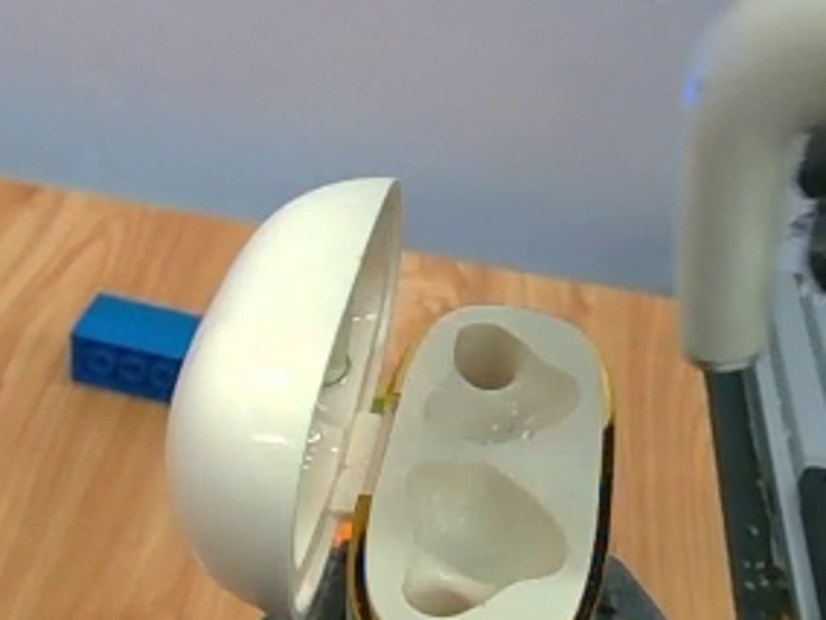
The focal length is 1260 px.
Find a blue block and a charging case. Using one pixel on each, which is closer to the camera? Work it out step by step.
Blue block: at (135, 344), depth ≈ 63.1 cm
Charging case: at (472, 592), depth ≈ 10.9 cm
Depths: 10.9 < 63.1
Answer: charging case
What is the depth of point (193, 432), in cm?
10.0
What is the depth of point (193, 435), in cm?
10.0
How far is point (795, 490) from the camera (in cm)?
68.5
